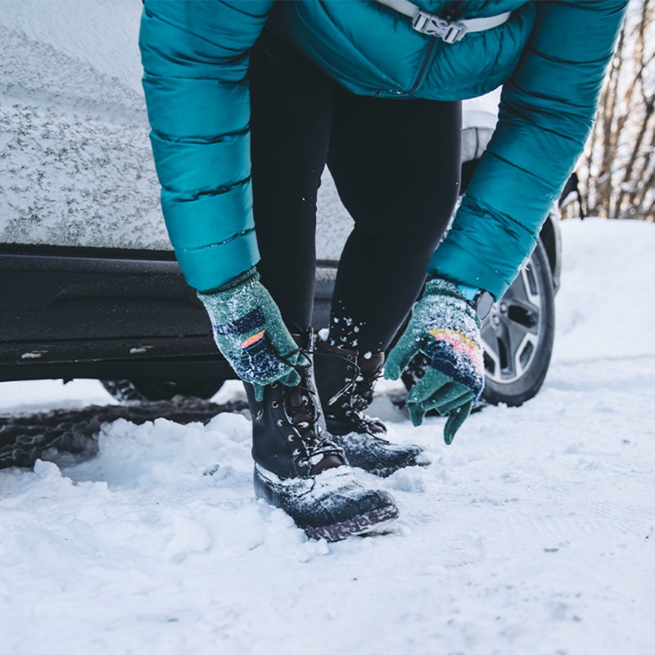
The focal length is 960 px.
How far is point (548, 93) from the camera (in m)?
1.356
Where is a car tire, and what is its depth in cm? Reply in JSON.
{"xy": [513, 337], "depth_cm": 241.3}
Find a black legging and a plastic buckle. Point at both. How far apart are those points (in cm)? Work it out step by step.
Black legging: pixel (367, 180), depth ≈ 155.7 cm
Plastic buckle: pixel (438, 27), depth ≈ 124.0 cm
Gap across the image ≈ 16.9 cm
Depth gap = 155.7 − 124.0 = 31.7 cm
Distance = √(gap across the image² + depth gap²) = √(16.9² + 31.7²) = 35.9 cm
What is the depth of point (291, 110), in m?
1.381
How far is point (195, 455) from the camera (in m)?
1.744
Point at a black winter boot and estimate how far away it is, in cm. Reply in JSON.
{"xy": [309, 465], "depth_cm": 139.0}
